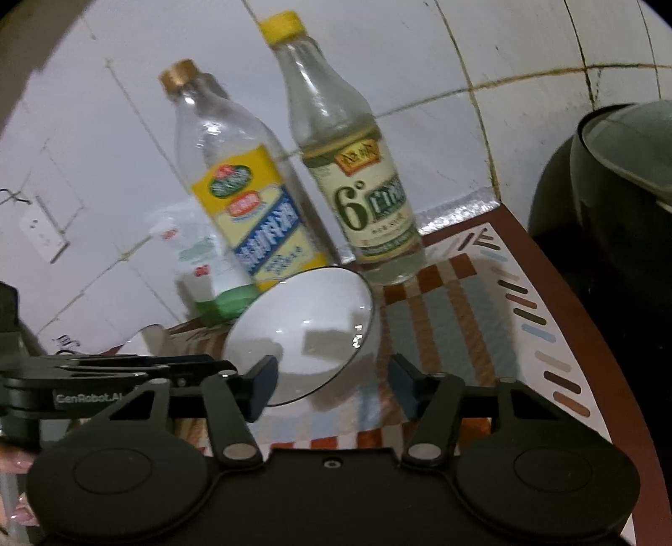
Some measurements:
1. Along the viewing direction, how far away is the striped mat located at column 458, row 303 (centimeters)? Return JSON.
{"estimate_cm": 23.4}
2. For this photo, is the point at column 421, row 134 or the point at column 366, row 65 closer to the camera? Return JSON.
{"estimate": "point at column 366, row 65"}
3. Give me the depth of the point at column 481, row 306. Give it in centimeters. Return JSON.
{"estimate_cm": 22.1}
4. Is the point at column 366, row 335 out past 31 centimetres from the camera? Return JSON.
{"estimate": false}
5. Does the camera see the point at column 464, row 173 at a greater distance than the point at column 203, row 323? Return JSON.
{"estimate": false}
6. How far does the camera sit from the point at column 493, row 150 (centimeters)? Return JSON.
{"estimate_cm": 26.1}
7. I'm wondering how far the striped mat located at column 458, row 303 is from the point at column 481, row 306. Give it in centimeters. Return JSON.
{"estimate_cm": 1.9}
